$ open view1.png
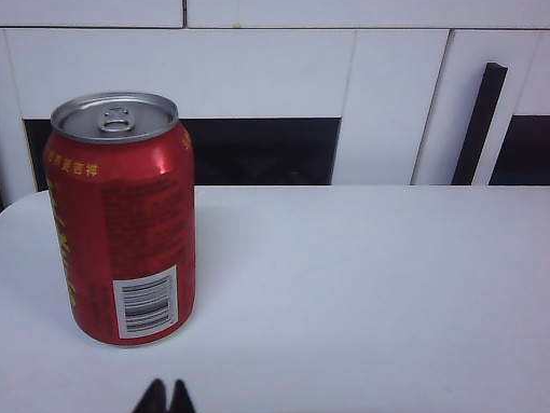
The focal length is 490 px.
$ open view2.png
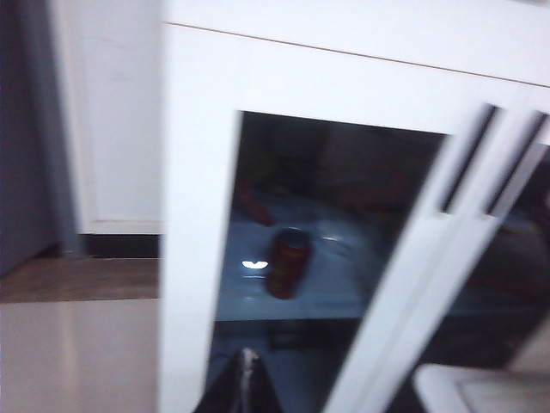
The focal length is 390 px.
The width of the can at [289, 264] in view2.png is 6 centimetres.
